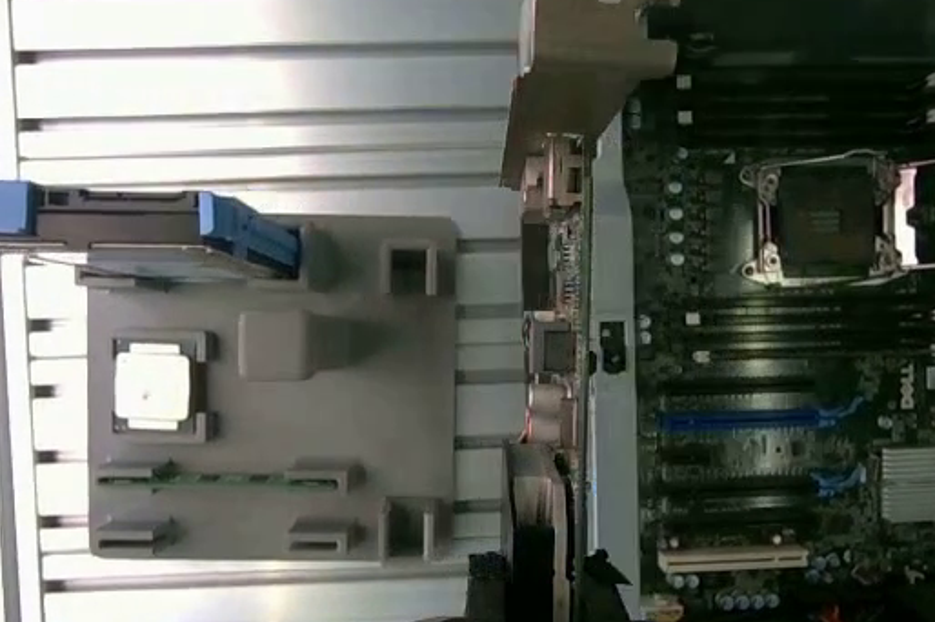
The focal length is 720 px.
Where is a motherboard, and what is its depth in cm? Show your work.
Pixel: (846, 273)
Edges: (840, 71), (840, 586)
Span in the image = 586 - 71 = 515 px
Actual span: about 30.7 cm
Depth = focal length * actual span / span in the image = 720 * 30.7 / 515 = 42.9 cm
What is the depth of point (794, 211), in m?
0.421
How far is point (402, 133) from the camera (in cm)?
43.5
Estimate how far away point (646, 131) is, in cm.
41.8
